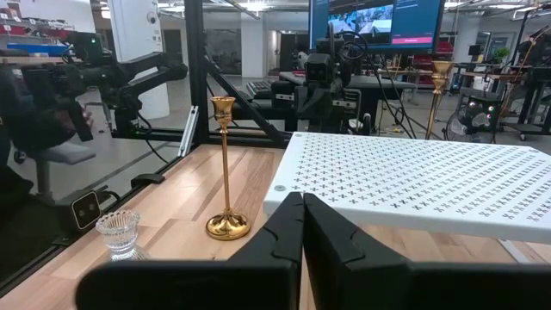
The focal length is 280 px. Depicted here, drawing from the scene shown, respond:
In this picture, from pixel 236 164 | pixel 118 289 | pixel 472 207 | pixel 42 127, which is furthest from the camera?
pixel 236 164

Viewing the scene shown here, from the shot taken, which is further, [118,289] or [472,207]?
[472,207]

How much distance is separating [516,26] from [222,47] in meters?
3.99

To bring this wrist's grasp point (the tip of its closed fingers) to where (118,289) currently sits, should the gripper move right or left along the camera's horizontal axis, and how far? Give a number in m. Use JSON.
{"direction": "left", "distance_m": 0.030}

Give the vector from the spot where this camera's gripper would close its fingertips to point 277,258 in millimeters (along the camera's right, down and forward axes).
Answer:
(-10, 3, -50)

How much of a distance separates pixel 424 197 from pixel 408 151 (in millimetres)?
125

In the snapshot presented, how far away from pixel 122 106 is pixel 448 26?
14.911ft

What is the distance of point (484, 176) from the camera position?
276 mm

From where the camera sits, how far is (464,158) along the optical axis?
12.74 inches

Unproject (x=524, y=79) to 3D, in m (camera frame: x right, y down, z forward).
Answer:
(3.067, -0.948, 3.426)

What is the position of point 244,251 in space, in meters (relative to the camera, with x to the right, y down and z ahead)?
(-0.007, 0.021, 0.063)

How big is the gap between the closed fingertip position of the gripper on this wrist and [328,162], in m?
0.20

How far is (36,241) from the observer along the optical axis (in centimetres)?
36.7

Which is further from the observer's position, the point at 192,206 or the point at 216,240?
the point at 192,206

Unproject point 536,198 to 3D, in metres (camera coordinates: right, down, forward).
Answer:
(0.220, 0.035, 0.234)

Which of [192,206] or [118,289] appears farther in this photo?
[192,206]

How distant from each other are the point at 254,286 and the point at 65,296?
353 mm

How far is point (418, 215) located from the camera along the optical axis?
0.20 meters

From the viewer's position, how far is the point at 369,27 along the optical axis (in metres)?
1.06

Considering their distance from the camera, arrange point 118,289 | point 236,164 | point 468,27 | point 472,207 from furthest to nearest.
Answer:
point 468,27
point 236,164
point 472,207
point 118,289

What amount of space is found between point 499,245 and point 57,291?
55.3 centimetres

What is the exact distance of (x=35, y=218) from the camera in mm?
384

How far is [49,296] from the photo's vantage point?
0.933 feet

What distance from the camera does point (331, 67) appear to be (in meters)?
0.56

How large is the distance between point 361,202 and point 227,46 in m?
4.28

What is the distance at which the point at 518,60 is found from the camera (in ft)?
11.37

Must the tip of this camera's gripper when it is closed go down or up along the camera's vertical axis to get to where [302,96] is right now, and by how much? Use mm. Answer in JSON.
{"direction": "up", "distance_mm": 136}
